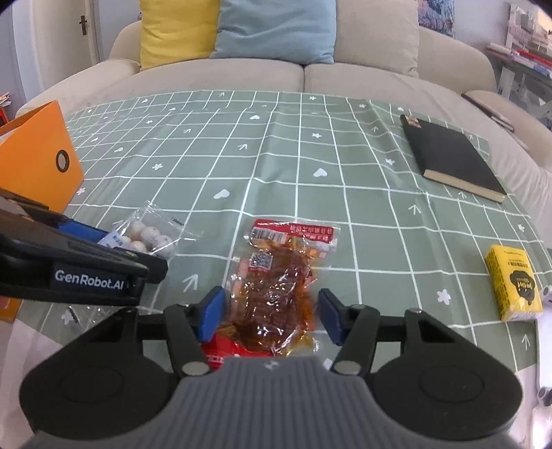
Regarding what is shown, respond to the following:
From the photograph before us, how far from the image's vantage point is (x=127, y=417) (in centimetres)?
3.6

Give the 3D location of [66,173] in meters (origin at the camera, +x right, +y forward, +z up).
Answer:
(-0.240, 0.224, 0.068)

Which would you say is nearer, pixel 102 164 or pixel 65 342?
pixel 65 342

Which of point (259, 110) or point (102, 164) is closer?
point (102, 164)

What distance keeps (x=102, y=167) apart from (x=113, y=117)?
0.779ft

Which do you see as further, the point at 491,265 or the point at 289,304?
the point at 491,265

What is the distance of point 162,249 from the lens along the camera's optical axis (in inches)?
6.66

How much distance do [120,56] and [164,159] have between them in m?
1.134

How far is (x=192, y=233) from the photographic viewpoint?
0.668ft

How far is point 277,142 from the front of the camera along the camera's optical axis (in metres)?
0.310

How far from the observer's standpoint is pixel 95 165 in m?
0.289

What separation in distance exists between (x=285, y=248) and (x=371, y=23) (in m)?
0.986

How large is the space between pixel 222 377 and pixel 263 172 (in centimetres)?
23.0

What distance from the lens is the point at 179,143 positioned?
0.317 m

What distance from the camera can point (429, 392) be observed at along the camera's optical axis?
0.042 metres

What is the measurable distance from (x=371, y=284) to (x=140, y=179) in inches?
9.97

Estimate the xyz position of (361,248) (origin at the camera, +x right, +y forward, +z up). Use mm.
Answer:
(70, 196, -12)

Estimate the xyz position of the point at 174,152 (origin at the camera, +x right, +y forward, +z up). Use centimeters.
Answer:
(-12.4, 30.0, 10.2)

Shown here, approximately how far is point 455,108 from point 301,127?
1.649ft

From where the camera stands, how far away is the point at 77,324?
14.0 centimetres

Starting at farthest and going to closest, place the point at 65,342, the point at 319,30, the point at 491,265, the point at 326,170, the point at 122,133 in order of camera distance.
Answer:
the point at 319,30, the point at 122,133, the point at 326,170, the point at 491,265, the point at 65,342

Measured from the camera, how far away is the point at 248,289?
14.1 centimetres

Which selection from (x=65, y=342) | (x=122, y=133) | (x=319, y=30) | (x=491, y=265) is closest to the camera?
(x=65, y=342)
